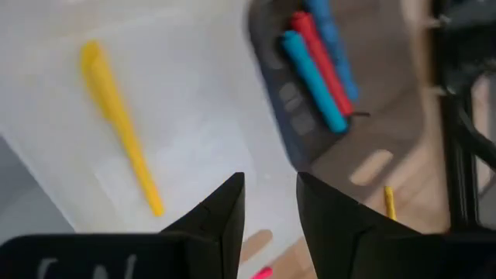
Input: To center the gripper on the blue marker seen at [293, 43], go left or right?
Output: It's right for the blue marker seen at [293, 43].
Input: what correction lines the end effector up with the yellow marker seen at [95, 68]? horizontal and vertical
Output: Shift it 11.9cm left and 4.4cm up.
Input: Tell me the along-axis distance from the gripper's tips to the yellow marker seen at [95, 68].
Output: 8.5cm more.
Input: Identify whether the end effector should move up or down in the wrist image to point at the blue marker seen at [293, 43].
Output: Go up to aim at the blue marker seen at [293, 43].
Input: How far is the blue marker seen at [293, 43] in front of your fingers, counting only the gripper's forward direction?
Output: About 15.6cm along the axis.
